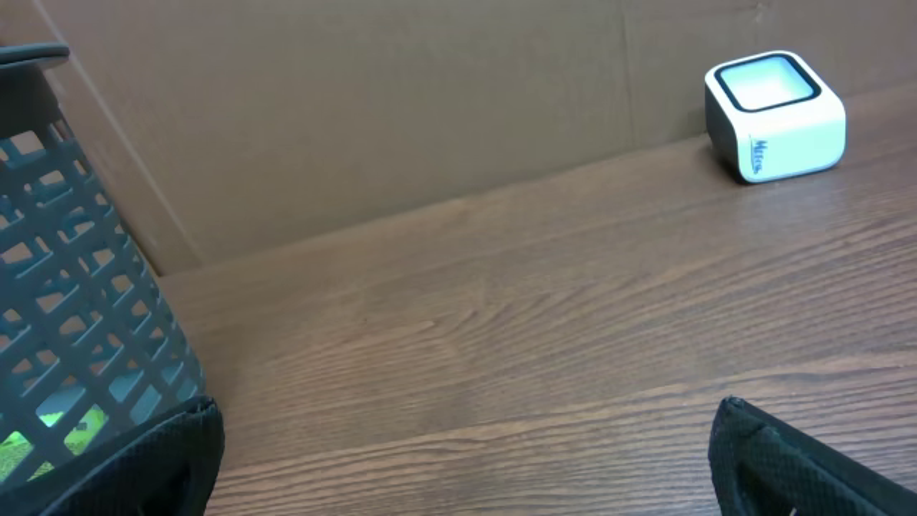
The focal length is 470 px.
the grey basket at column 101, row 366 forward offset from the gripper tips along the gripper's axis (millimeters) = 152
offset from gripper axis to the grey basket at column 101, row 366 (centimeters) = left 21.9, down 11.0
